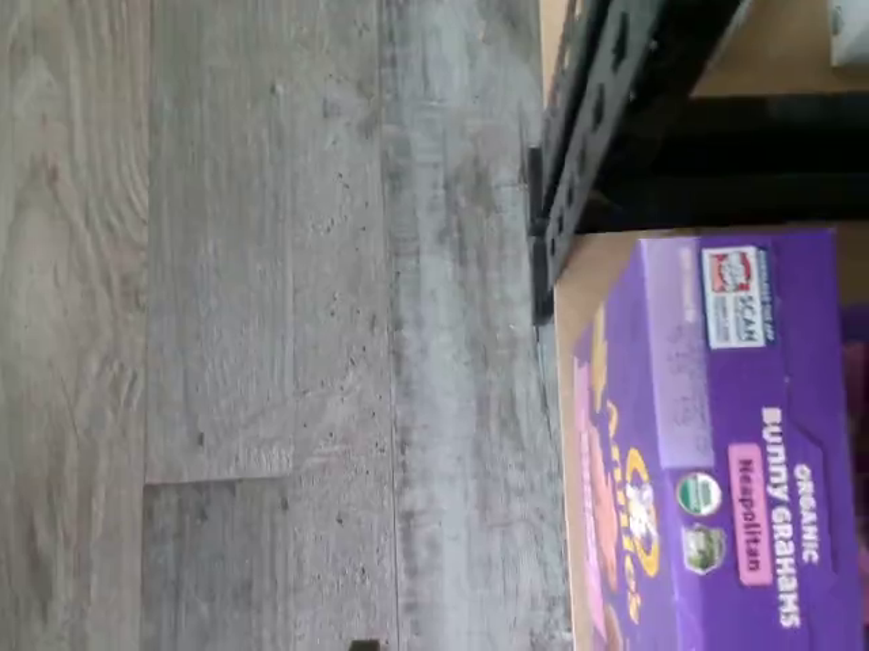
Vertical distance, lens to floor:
19 inches
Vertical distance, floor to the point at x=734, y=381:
11 inches
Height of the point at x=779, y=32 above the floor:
3 inches
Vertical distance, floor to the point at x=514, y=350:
0 inches
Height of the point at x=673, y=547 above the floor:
11 inches
